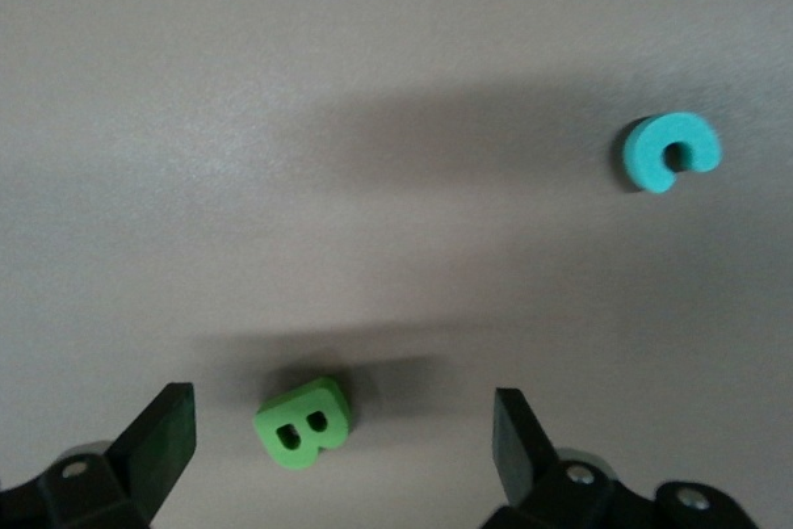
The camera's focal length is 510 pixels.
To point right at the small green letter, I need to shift 16 millimeters to the left and 8 millimeters down.
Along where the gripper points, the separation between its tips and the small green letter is 9 millimeters.
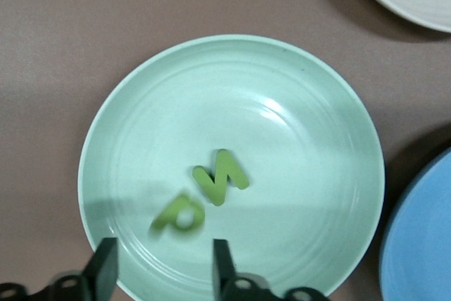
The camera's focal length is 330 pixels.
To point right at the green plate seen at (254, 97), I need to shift 57 millimeters to the right and 88 millimeters up.
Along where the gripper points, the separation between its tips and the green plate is 64 millimeters.
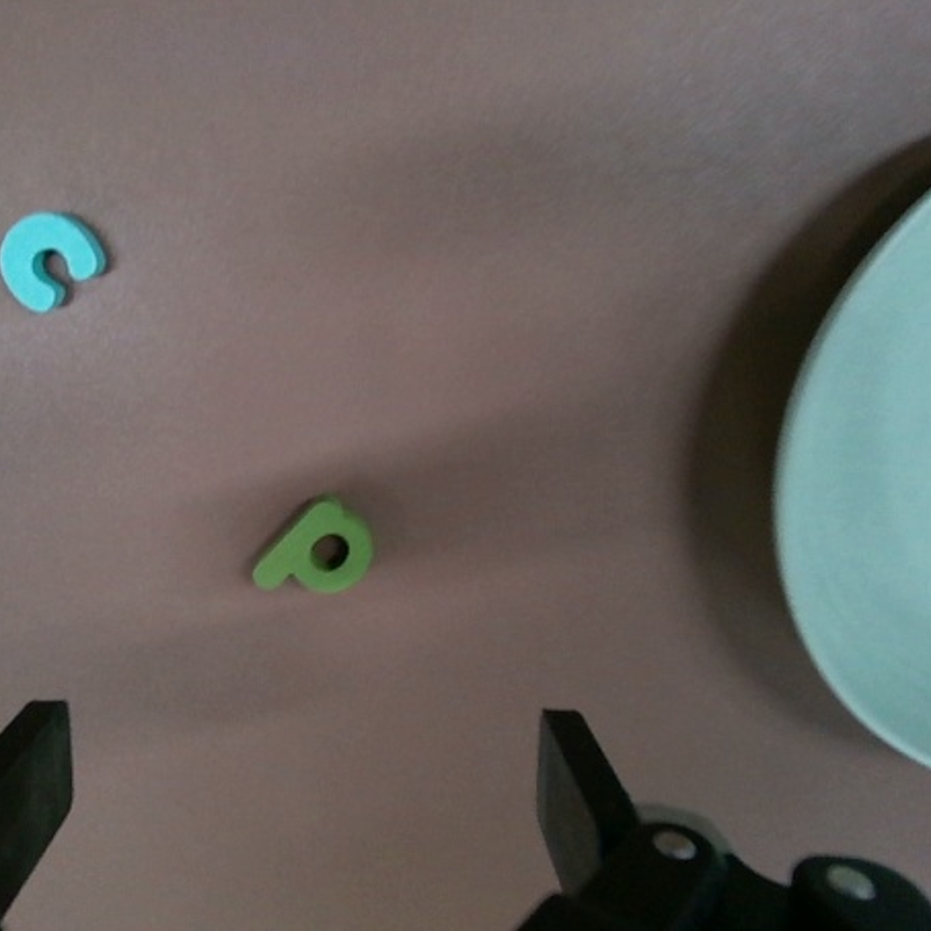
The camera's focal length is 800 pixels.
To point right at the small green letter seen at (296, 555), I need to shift 6 millimeters to the left and 26 millimeters up.
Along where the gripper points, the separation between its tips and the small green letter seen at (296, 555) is 64 millimeters.
